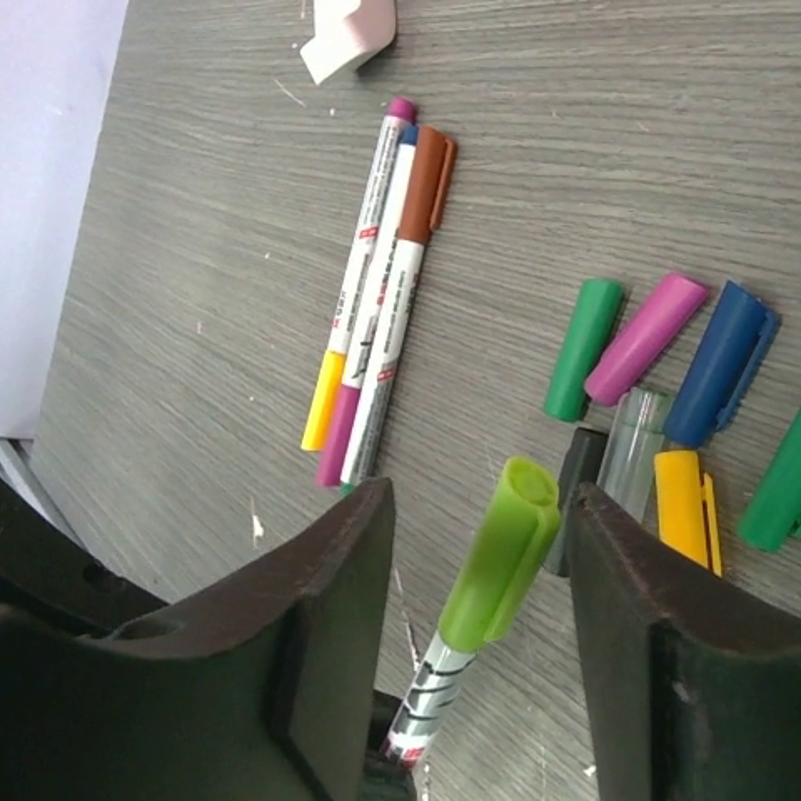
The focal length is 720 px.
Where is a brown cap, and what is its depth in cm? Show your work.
Position in the image: (428, 191)
Edges: (416, 243), (439, 130)
Apparent size = √((439 − 416)² + (243 − 130)²) = 115 px
True size ≈ 4.0 cm
Depth = focal length × true size / apparent size = 720 × 4.0 / 115 = 25.0 cm
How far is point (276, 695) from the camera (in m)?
0.063
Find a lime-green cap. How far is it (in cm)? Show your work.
Position in the image: (516, 533)
Edges: (472, 546), (536, 573)
Apparent size = √((536 − 472)² + (573 − 546)²) = 69 px
True size ≈ 1.3 cm
Depth = focal length × true size / apparent size = 720 × 1.3 / 69 = 13.6 cm
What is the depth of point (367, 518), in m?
0.117
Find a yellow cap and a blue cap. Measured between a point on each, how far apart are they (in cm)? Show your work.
Yellow cap: pixel (334, 362), depth ≈ 28.1 cm
Blue cap: pixel (736, 341), depth ≈ 17.4 cm
Difference across the image ≈ 12.0 cm
Depth difference = 28.1 − 17.4 = 10.7 cm
Distance = √(difference across the image² + depth difference²) = √(12.0² + 10.7²) = 16.1 cm
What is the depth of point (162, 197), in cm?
42.8
